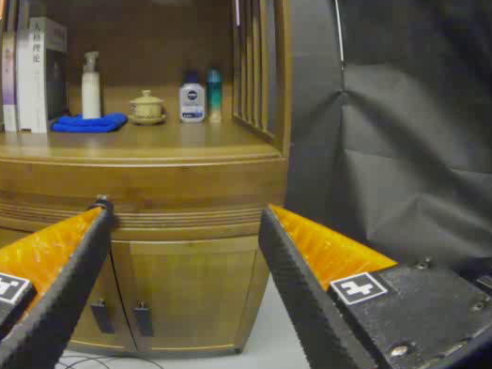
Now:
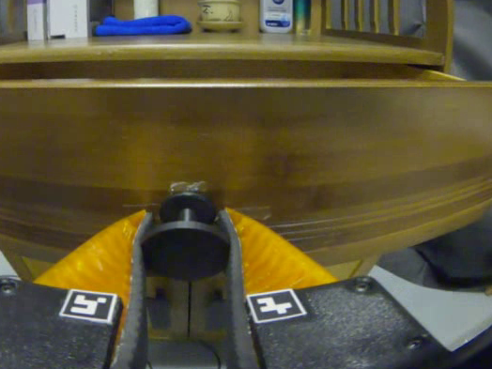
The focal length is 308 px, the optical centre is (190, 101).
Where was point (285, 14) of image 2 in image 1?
[198, 107]
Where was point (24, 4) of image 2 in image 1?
[1, 103]
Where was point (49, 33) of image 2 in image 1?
[20, 127]
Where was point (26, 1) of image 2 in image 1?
[2, 101]
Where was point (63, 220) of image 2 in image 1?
hidden
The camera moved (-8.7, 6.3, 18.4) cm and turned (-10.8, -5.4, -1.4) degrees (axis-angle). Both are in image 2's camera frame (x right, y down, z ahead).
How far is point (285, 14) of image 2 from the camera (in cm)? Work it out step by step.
Same point in image 1: (198, 107)
Lens distortion: too large to triangulate
Depth by eye ≈ 53.3 cm
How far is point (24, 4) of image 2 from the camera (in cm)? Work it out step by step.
Same point in image 1: (1, 103)
Lens distortion: too large to triangulate
Depth by eye ≈ 41.1 cm
